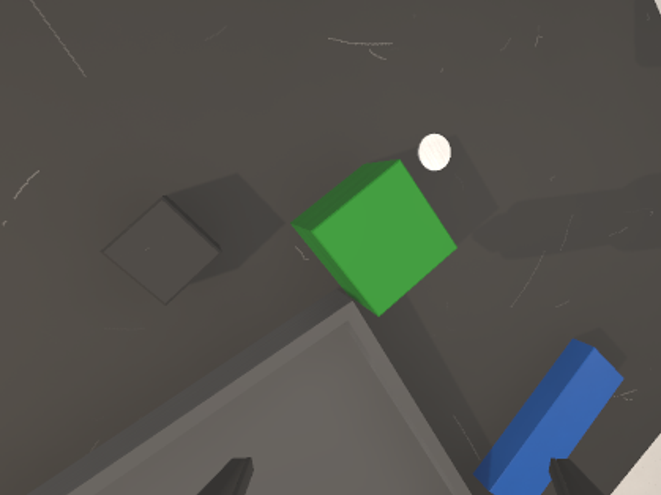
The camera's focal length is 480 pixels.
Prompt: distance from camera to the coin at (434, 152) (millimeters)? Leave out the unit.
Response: 276

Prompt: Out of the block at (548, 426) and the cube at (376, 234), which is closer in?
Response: cube

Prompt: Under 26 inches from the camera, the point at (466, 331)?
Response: Yes

